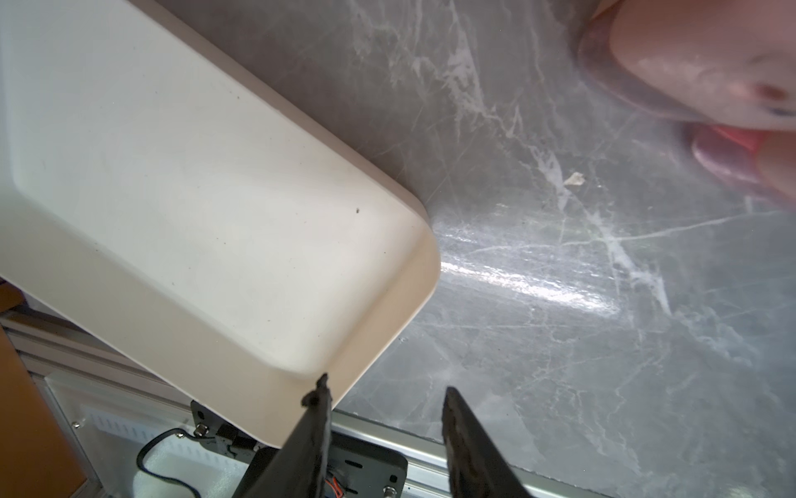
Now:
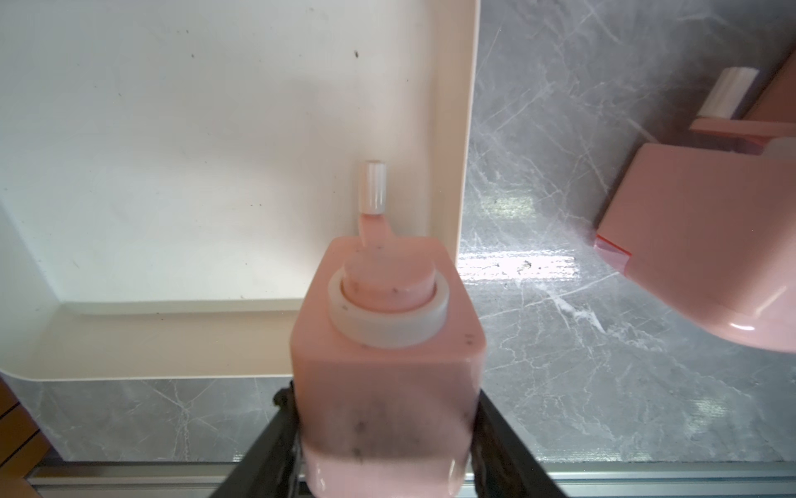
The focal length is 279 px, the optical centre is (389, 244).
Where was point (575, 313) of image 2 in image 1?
[633, 272]
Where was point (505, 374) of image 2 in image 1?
[512, 338]
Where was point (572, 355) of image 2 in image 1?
[612, 336]
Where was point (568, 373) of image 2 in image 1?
[600, 362]
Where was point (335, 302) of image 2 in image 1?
moved
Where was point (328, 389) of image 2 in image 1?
moved
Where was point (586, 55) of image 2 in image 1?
out of view
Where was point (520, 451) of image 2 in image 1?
on the gripper
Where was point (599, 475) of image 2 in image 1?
out of view
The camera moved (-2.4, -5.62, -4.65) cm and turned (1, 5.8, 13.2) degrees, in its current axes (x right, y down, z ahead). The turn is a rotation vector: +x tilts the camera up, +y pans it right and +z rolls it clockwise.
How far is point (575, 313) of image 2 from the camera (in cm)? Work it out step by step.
Same point in image 1: (633, 272)
Lens distortion: small
With the camera's turn undone = (633, 272) rotated by (-1, -5.8, -13.2) degrees = (588, 225)
Shift in y = 225 - 313 = -88 px
Pixels from centre = 225 - 244 = -19 px
Depth = (focal length * move down - pixels from centre * move ahead) / shift = (279 * (-5.62) - (-19) * (-4.65)) / (-88) = (-1567.98 - 88.35) / (-88) = -1656.33 / (-88) = 18.8 cm
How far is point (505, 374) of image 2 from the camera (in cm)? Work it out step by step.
Same point in image 1: (512, 338)
Lens distortion: small, but non-square pixels can throw off triangulation
Depth by eye: about 21.9 cm
